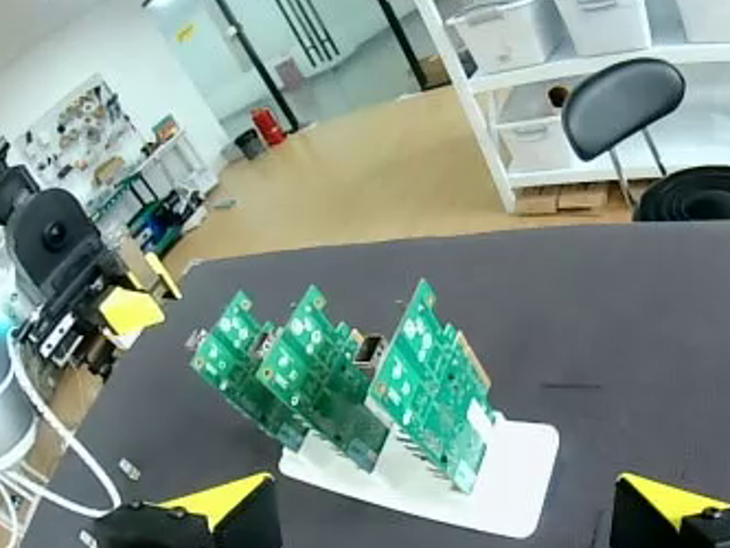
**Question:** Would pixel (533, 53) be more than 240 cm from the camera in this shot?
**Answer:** Nope.

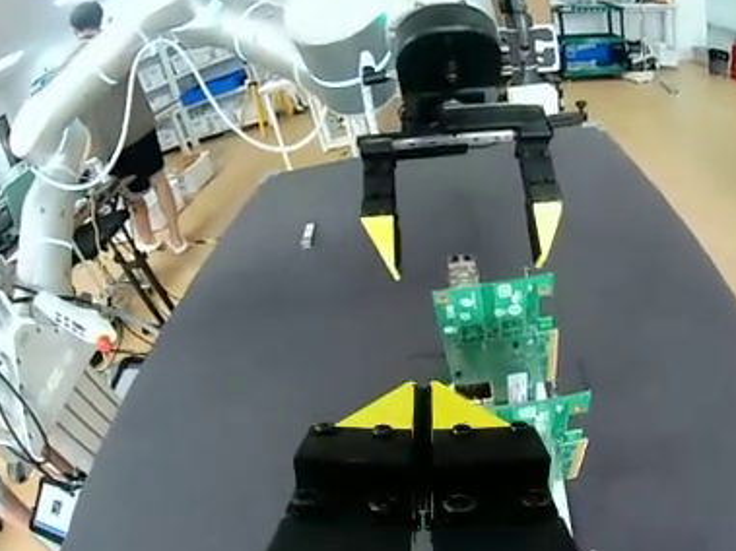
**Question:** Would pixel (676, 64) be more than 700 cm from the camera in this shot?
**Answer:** Nope.

